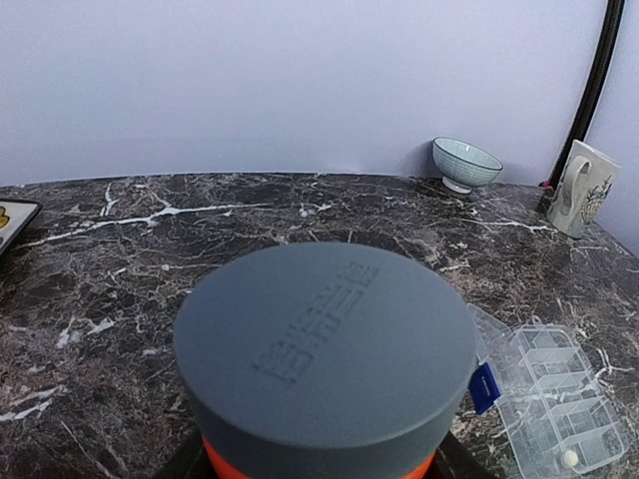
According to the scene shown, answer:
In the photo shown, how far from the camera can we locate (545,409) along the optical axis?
0.185 metres

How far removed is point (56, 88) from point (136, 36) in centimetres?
11.4

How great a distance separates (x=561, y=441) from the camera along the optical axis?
0.163m

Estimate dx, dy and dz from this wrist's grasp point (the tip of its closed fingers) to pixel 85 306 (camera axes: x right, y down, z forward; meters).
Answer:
(-0.161, -0.008, 0.109)

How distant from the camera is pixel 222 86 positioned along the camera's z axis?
369 mm

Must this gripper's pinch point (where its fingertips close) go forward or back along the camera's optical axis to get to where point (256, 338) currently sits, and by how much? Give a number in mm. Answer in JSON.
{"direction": "back", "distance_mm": 40}

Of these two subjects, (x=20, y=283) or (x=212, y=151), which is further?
(x=212, y=151)

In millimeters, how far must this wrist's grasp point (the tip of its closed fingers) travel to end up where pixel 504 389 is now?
179

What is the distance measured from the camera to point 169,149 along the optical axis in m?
0.392

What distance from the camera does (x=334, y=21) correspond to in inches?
14.22

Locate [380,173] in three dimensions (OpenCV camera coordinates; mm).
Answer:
(107, -104, 513)

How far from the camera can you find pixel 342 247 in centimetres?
7.3

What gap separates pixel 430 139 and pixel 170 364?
0.483m

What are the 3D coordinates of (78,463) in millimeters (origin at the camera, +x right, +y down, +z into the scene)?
(-52, 49, 52)

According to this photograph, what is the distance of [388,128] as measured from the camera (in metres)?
0.472

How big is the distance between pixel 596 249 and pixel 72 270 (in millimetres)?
680

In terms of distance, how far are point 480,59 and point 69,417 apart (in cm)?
63.5

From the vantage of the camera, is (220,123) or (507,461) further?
(220,123)

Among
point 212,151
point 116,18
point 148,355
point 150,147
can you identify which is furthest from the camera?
point 212,151

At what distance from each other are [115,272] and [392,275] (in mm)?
238

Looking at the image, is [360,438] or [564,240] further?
[564,240]

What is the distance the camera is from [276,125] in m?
0.420

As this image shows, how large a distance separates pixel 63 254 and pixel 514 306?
40.4 cm

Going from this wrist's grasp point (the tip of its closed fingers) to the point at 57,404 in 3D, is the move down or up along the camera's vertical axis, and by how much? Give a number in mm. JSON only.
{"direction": "down", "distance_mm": 38}

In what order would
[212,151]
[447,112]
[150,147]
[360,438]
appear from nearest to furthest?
1. [360,438]
2. [150,147]
3. [212,151]
4. [447,112]

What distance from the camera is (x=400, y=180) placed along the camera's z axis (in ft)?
1.548

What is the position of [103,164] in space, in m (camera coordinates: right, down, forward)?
(-0.262, -0.096, 0.370)
